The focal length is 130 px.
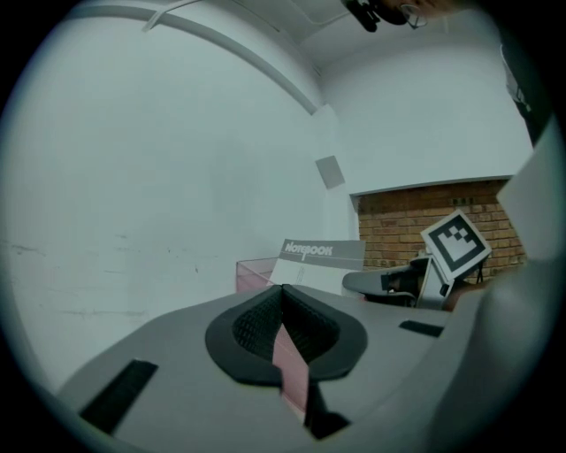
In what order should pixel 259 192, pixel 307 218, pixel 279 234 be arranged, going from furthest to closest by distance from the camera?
pixel 307 218 > pixel 279 234 > pixel 259 192

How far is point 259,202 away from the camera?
501 mm

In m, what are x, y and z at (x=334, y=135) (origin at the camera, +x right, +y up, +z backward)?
(0.360, 0.606, -0.778)

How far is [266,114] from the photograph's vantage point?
544mm

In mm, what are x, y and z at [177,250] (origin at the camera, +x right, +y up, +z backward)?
(-277, -70, -297)

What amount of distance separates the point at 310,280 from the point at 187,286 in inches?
13.06

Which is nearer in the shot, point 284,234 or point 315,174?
point 284,234

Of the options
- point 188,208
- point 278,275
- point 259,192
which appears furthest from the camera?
point 259,192

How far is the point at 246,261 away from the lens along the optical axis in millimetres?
394

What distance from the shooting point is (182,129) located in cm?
29.5

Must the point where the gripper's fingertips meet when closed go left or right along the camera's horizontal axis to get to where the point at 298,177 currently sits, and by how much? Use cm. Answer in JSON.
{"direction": "right", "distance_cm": 8.1}

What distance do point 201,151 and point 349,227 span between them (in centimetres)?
88.1

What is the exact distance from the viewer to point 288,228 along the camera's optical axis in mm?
612

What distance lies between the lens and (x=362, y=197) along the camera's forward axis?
2.994ft

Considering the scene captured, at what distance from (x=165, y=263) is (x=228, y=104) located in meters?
0.594

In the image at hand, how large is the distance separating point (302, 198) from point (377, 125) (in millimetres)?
798

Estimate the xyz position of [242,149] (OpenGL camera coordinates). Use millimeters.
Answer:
(-147, 280, -453)

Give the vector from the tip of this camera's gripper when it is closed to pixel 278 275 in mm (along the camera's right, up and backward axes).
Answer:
(-17, -61, -176)

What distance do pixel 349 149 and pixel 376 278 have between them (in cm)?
100.4

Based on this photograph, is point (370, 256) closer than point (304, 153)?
No

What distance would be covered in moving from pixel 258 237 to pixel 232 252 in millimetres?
116

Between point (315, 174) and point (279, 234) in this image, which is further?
point (315, 174)

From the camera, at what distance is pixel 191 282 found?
0.314m

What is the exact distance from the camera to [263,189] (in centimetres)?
51.6

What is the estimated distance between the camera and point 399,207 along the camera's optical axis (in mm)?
729

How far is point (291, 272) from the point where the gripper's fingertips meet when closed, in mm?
165

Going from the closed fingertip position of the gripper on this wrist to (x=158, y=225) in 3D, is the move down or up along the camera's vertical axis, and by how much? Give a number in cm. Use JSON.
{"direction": "up", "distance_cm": 5.1}
